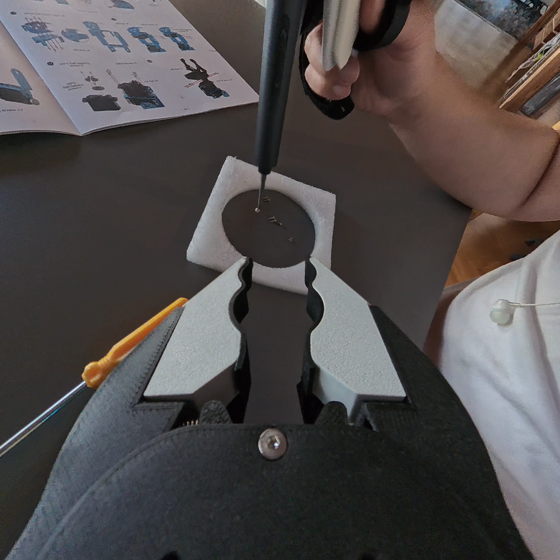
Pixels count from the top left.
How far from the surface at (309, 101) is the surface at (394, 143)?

0.139 meters.

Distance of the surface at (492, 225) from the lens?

2.295 meters.

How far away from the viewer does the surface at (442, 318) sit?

0.247 meters.

